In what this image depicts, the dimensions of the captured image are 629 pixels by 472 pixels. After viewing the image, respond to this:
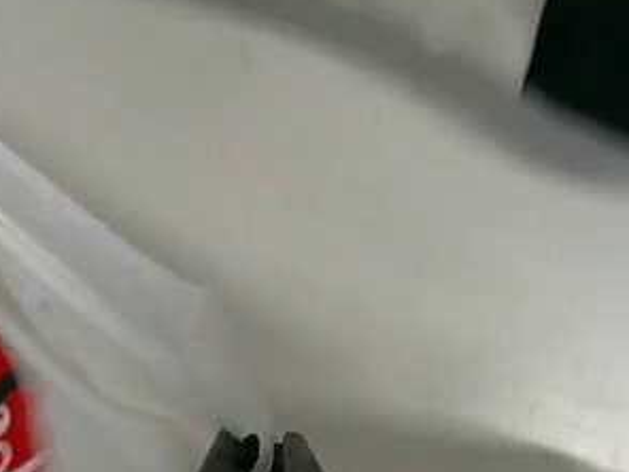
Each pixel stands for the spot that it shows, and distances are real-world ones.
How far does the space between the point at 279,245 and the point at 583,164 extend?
0.13 meters

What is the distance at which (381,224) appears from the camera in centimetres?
35.4

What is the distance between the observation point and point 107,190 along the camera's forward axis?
378 mm

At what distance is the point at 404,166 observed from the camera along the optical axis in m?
0.36

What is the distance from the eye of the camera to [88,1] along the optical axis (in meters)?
0.40

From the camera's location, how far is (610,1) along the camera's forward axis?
9.60 inches

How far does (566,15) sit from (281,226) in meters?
0.15

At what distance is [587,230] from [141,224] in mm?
185

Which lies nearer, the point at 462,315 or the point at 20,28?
the point at 462,315

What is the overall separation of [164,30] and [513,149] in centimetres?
16.1

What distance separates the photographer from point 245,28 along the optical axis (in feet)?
1.25

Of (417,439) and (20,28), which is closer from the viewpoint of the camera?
(417,439)

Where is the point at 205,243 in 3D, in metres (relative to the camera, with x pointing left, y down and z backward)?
(0.048, 0.004, -0.366)

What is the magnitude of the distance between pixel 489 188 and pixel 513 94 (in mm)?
40

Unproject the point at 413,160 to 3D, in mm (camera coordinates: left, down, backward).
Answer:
(-39, -30, -357)

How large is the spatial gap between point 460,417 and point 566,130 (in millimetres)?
122

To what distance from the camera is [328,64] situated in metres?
0.37

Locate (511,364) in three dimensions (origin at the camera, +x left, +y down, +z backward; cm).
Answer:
(-7.7, 5.2, -34.1)

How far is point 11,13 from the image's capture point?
0.40m

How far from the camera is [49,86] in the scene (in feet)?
1.29
